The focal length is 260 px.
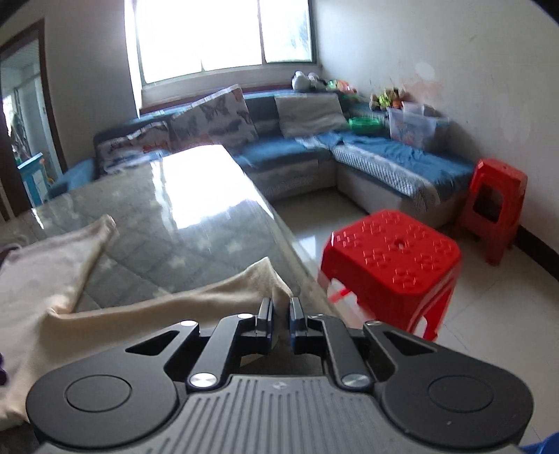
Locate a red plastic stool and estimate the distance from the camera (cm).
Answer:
[392,255], 53.9 cm

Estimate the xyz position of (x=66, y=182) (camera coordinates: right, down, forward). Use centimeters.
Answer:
(-127.0, -34.9, 113.5)

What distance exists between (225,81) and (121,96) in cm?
117.3

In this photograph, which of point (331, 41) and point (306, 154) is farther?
point (331, 41)

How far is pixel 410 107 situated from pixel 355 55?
1.071m

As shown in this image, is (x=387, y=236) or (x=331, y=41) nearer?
(x=387, y=236)

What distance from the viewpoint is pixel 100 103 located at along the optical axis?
1534mm

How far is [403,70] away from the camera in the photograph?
1.586 m

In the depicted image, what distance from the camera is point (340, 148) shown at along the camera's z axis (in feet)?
5.219

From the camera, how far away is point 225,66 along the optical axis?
7.772 feet

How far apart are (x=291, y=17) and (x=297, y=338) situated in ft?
11.258

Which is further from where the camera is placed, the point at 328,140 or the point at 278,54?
the point at 278,54

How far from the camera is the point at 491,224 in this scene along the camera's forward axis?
3.394 ft

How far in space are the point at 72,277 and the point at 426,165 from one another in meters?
1.574

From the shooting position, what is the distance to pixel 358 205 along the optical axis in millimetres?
1611

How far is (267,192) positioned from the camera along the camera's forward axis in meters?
1.654

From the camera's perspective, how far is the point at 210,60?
2.272m

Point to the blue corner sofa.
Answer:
[384, 157]

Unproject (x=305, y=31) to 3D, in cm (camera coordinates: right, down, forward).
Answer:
(31.8, -253.7, 238.3)
